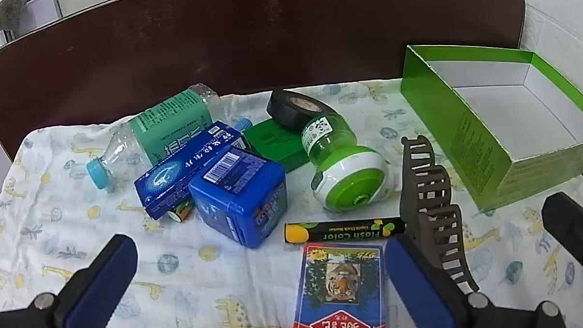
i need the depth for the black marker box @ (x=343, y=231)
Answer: Looks like 21.2 centimetres.
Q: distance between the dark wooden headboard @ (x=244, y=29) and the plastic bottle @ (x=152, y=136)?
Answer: Best guess: 14.6 centimetres.
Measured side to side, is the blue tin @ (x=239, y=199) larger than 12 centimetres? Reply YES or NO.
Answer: NO
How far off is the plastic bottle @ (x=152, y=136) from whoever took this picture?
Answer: The camera is 26.6 centimetres from the plastic bottle @ (x=152, y=136).
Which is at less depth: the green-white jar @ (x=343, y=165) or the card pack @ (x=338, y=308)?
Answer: It's the card pack.
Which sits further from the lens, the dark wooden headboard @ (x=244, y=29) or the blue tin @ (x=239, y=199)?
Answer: I think the dark wooden headboard.
